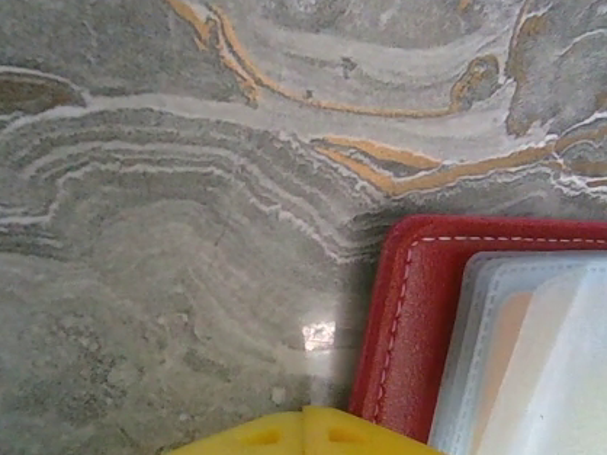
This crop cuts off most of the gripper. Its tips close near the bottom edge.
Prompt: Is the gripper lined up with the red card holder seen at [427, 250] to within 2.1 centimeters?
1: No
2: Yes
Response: 1

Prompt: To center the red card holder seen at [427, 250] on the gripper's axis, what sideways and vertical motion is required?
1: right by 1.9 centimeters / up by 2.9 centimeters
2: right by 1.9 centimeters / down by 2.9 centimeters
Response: 1

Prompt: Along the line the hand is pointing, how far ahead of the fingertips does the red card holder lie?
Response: 1.0 centimeters

